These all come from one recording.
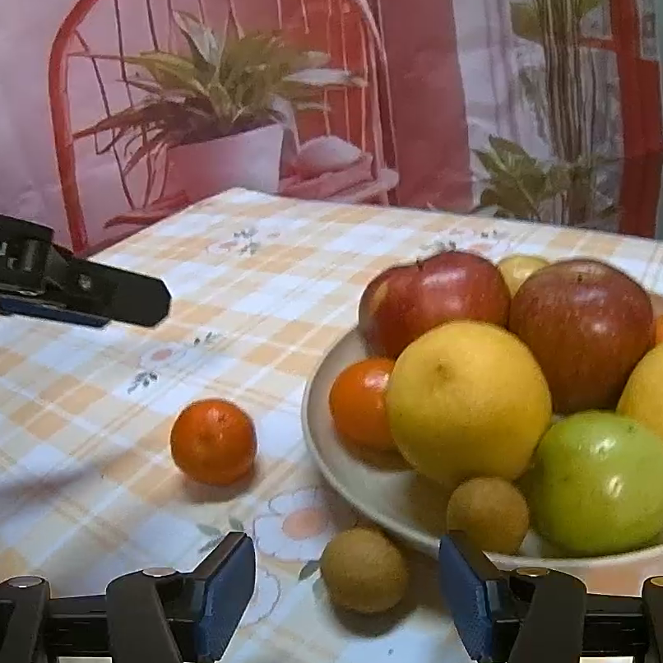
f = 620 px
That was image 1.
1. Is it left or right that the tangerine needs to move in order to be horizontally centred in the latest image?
Right
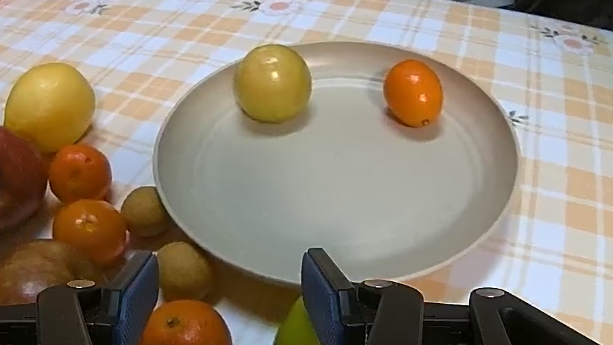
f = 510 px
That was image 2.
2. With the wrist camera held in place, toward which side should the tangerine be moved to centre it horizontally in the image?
Right
